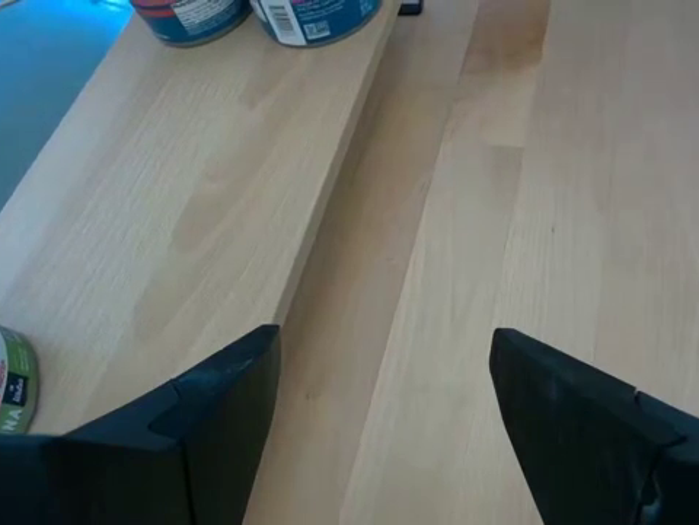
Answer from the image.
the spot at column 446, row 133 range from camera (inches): 10.7
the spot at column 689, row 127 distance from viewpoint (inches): 9.4
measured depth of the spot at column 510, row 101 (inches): 10.7
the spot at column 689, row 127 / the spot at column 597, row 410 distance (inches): 9.3
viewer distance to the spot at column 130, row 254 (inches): 9.0
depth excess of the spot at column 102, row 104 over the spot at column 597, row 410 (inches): 8.6
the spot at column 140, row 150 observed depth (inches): 10.3
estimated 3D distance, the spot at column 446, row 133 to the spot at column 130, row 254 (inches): 7.2
